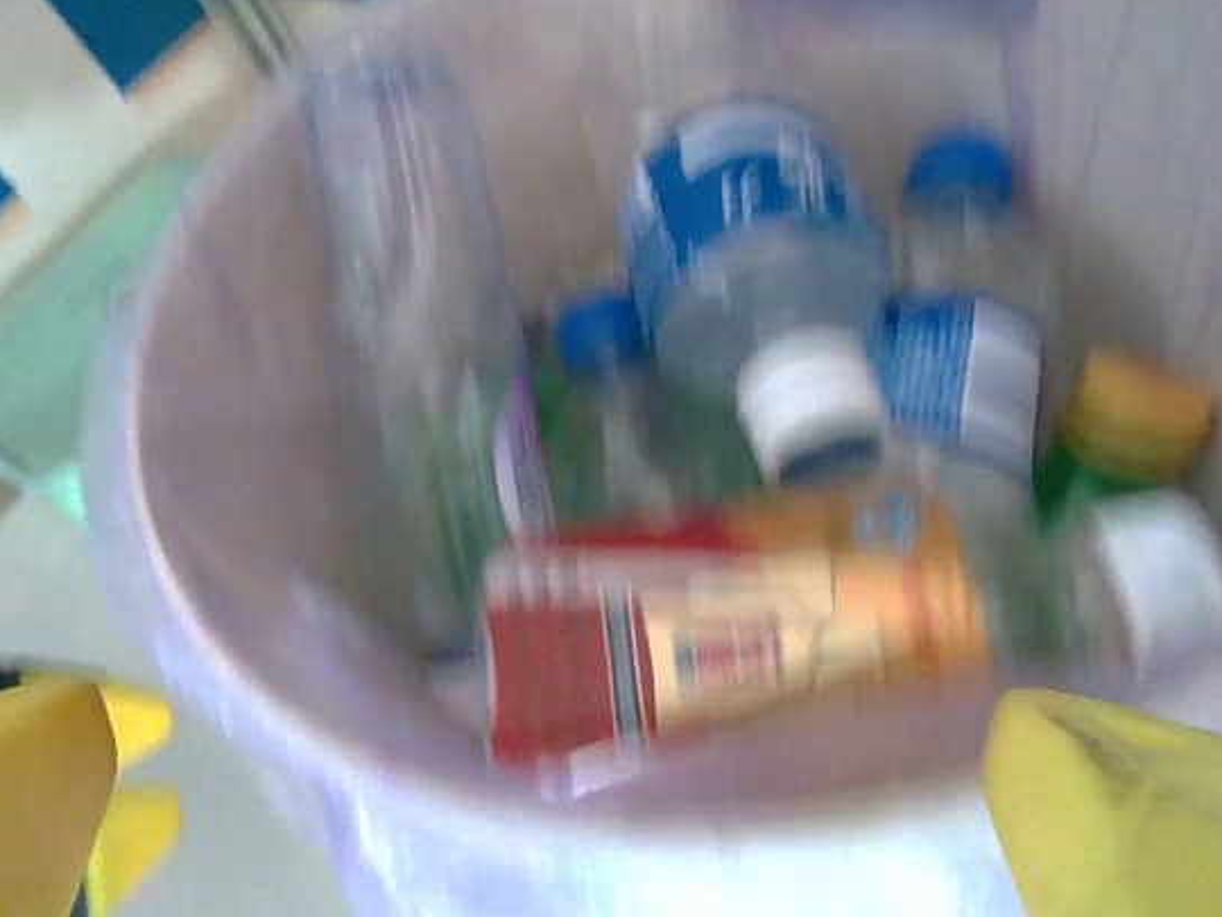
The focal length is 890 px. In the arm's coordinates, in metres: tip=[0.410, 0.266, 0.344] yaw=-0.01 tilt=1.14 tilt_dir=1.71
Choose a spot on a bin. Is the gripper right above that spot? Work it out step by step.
Bin: pixel (824, 832)
Going straight down, the gripper lands at: (631, 818)
Offset right in the image ~ 0.026 m
Offset up in the image ~ -0.004 m
Image right, in the arm's axes = (cos(yaw), sin(yaw)) = (cos(-0.01), sin(-0.01)) = (1.000, -0.010)
Image up, in the arm's axes = (-sin(yaw), cos(yaw)) = (0.010, 1.000)
Move = offset right * image right + offset up * image up = 0.026 * (1.000, -0.010) + (-0.004) * (0.010, 1.000) = (0.026, -0.004) m
Target = tip + move = (0.410, 0.266) + (0.026, -0.004) = (0.436, 0.262) m
Distance to move = sqrt(0.026**2 + (-0.004)**2) = 0.026 m
Lined up (within 0.02 m)? 0.026 >= 0.02, so no
